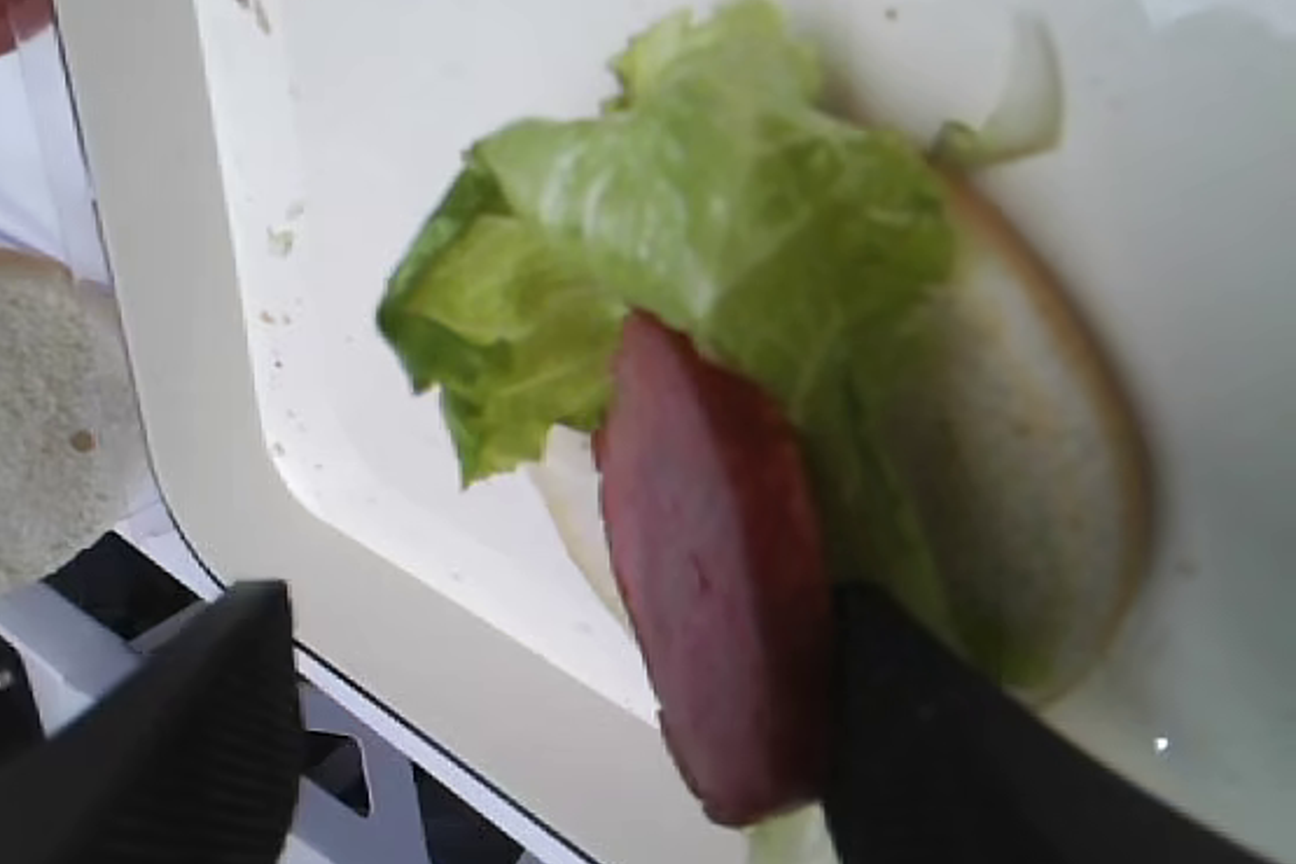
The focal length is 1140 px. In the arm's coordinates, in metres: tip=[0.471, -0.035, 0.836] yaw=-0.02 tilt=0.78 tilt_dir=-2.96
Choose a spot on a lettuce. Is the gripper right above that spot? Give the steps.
Lettuce: pixel (778, 230)
Where the gripper would land: (635, 612)
Offset right in the picture ≈ 0.005 m
Offset up in the picture ≈ 0.043 m
Picture right, in the arm's axes = (cos(yaw), sin(yaw)) = (cos(-0.02), sin(-0.02)) = (1.000, -0.020)
Picture up, in the arm's axes = (-sin(yaw), cos(yaw)) = (0.020, 1.000)
Move = offset right · picture right + offset up · picture up = 0.005 · (1.000, -0.020) + 0.043 · (0.020, 1.000) = (0.006, 0.043) m
Target = tip + move = (0.471, -0.035) + (0.006, 0.043) = (0.477, 0.008) m
Length of the move = √(0.006² + 0.043²) = 0.043 m
Lined up (within 0.02 m)? 0.043 ≥ 0.02, so no
